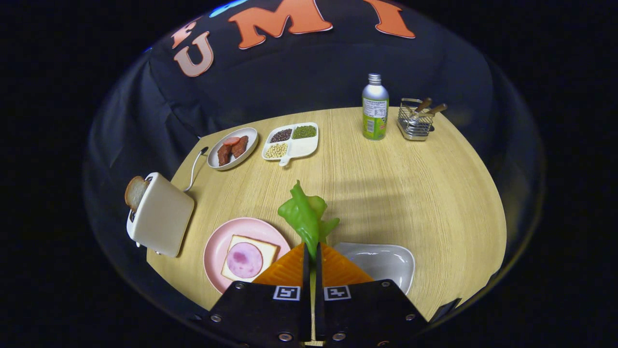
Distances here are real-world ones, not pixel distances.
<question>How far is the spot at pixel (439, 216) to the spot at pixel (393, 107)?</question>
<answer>About 18.8 inches apart.</answer>
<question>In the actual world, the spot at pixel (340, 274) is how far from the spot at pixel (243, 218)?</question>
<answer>They're about 9.4 inches apart.</answer>
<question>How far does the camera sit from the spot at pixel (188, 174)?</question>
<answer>I'd say 19.6 inches.</answer>
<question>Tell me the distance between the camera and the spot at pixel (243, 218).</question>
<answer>Close to 10.7 inches.</answer>
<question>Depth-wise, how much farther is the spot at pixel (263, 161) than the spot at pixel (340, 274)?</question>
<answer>About 13.3 inches.</answer>
